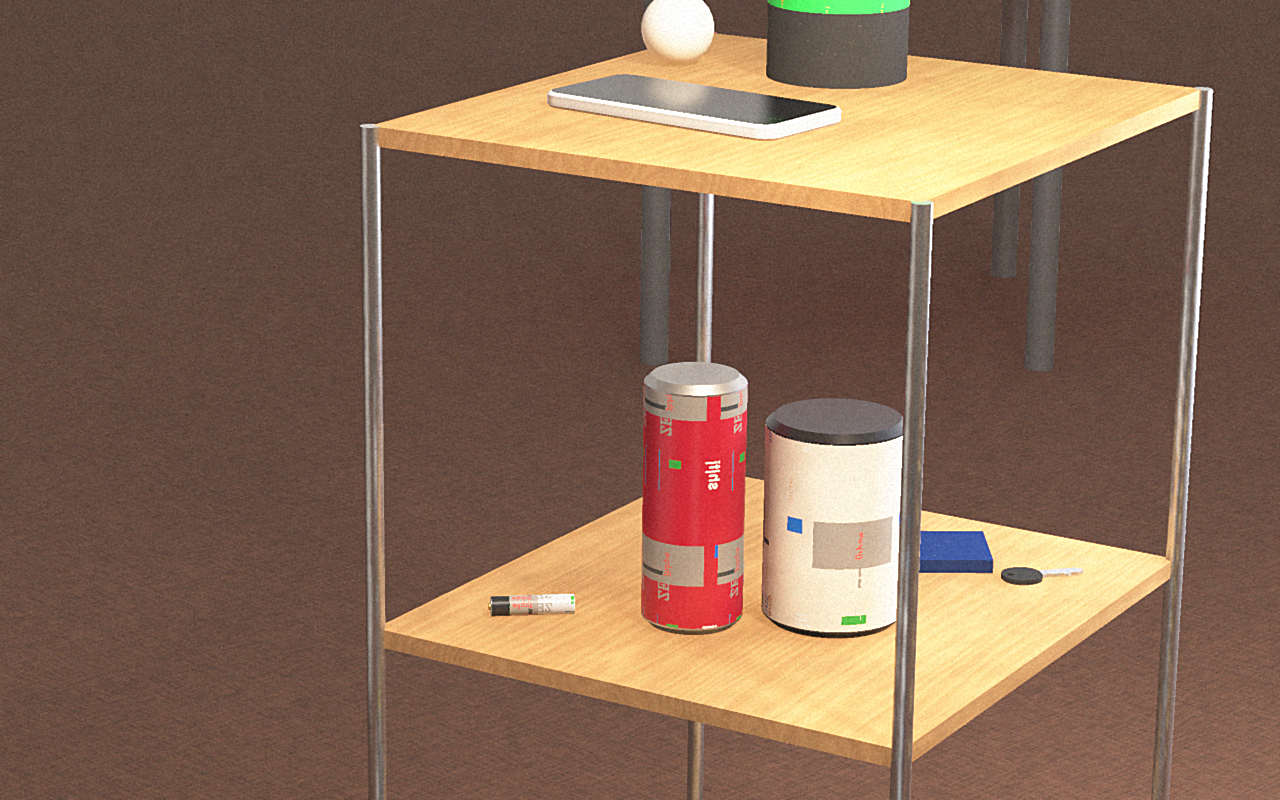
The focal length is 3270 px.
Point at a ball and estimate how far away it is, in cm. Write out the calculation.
Pixel: (677, 30)
Edges: (642, 32), (713, 32)
Apparent size = 713 − 642 = 71 px
Real size ≈ 3.9 cm
Distance = focal length × real size ÷ apparent size = 3270 × 3.9 ÷ 71 = 179.6 cm
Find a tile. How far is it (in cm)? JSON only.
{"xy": [954, 552], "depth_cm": 179.6}
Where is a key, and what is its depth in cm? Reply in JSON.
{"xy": [1034, 574], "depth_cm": 177.6}
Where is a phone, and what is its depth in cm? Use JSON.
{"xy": [695, 107], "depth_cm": 163.1}
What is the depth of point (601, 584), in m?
1.761
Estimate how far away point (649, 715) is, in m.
2.319
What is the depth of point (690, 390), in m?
1.648
